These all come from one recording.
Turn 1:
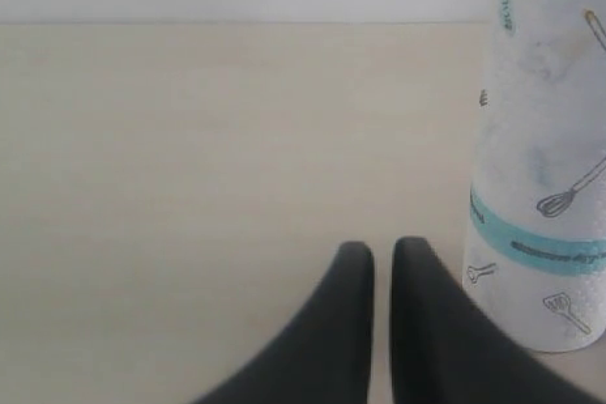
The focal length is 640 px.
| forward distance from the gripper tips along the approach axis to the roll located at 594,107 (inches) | 5 |
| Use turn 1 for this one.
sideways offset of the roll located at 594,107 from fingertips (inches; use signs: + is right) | 3 |
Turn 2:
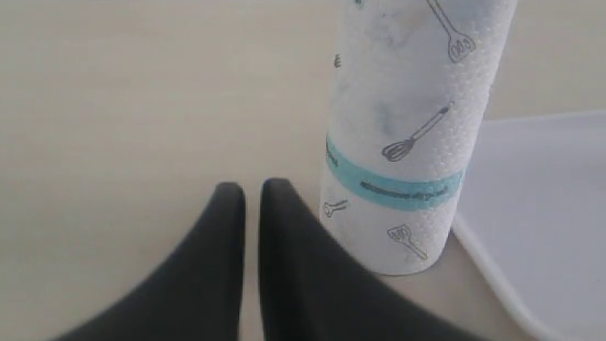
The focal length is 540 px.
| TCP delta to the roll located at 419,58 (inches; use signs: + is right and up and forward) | [3, 0, 5] |
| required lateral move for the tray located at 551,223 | right |
